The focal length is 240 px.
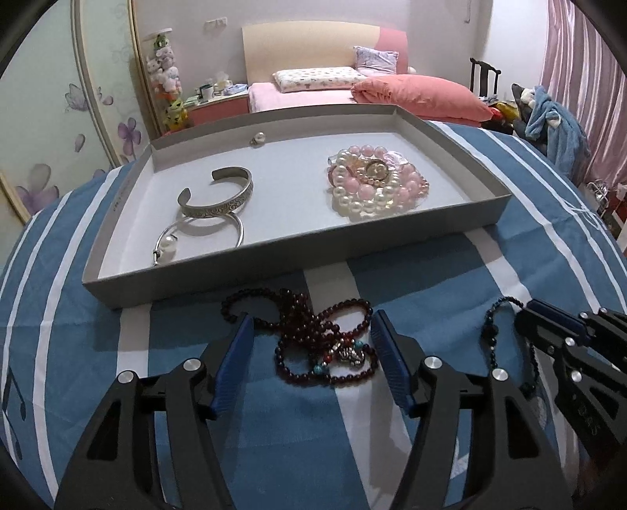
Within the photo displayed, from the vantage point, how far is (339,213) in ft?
0.575

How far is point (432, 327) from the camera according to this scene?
12.0 cm

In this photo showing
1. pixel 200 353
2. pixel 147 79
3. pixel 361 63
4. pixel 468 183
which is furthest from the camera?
pixel 361 63

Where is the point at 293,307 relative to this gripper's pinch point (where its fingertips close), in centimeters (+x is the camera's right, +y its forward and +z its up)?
(-1.0, -0.8, 0.7)

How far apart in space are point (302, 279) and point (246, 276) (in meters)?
0.033

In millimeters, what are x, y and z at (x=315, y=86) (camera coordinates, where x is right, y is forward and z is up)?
(17, 1374, 1154)

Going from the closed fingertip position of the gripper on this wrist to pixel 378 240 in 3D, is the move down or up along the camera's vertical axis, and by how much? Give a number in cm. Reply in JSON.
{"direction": "up", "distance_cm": 4.3}

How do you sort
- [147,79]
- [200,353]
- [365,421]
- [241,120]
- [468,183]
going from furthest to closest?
[147,79] > [241,120] > [468,183] > [200,353] > [365,421]

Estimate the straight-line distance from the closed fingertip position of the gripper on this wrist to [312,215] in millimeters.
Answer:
77

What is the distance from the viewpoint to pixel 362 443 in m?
0.084

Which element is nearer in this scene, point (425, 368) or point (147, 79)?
point (425, 368)

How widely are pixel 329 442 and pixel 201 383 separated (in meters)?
0.064

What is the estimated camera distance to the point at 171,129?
1522 mm

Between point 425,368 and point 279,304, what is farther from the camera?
point 279,304

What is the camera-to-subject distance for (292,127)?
0.258 meters

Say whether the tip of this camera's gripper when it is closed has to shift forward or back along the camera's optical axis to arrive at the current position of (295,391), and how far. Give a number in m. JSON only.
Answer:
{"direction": "back", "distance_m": 0.029}

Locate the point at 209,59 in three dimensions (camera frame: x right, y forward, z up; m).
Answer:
(-0.838, 1.331, 1.573)

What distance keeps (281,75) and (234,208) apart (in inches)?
70.36

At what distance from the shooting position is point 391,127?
0.277 meters

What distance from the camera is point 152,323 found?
0.397ft

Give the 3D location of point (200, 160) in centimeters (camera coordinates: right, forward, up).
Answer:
(-12.7, 23.5, 10.5)

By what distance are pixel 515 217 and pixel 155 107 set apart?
89.31 inches

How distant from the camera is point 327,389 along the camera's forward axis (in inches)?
4.03

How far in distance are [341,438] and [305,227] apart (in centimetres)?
13.2

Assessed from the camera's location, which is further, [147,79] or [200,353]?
[147,79]

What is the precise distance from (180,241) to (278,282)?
0.282 feet

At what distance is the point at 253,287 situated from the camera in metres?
0.137
